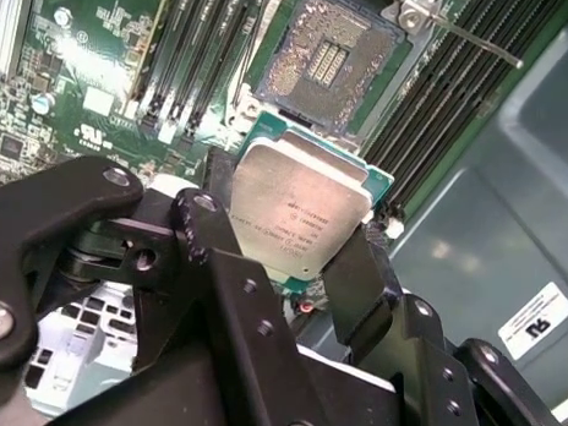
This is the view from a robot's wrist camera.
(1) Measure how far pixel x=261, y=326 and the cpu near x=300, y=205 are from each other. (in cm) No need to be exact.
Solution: A straight line from pixel x=261, y=326 to the cpu near x=300, y=205 would be 7 cm long.
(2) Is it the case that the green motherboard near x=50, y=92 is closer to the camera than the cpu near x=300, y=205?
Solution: no
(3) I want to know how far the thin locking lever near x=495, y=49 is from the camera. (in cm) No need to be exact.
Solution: From where the picture was taken, the thin locking lever near x=495, y=49 is about 24 cm away.
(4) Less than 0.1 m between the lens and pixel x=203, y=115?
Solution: no
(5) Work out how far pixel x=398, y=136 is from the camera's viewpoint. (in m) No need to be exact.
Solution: Pixel x=398, y=136 has a depth from the camera of 0.26 m.
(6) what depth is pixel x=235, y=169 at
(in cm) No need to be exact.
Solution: From the lens, pixel x=235, y=169 is about 14 cm away.
